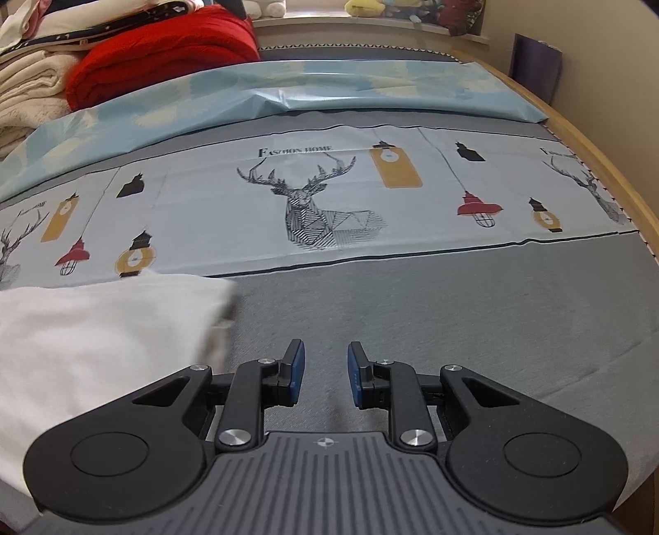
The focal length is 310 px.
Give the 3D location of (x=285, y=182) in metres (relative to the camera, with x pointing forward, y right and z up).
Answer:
(0.442, -0.059, 0.140)

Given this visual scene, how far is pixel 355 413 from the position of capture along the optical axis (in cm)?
24.5

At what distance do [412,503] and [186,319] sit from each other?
299 mm

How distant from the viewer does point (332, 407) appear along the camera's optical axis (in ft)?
0.82

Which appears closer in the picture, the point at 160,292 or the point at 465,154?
the point at 160,292

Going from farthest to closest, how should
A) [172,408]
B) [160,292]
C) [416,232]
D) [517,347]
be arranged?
[416,232] > [160,292] > [517,347] > [172,408]

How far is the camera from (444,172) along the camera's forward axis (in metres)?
0.46

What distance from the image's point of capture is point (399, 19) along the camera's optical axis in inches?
37.54

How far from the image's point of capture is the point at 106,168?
51.0cm

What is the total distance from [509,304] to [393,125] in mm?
424

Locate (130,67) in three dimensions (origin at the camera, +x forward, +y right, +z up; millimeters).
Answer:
(546, -513, 547)

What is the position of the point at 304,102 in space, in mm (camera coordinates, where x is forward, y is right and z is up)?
(580, -46, 369)

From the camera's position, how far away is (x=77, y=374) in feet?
0.81

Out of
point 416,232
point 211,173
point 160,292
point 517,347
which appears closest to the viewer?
point 517,347

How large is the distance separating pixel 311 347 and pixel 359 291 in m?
0.08

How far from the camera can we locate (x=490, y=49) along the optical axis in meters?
0.98

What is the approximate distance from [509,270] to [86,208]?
0.69 m

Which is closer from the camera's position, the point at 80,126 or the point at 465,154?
the point at 465,154

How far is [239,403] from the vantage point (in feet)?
0.23

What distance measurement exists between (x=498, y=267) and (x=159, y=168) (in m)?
0.58

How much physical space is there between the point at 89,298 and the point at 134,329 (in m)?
0.09

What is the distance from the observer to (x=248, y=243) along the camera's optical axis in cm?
36.8

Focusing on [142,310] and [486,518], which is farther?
[142,310]
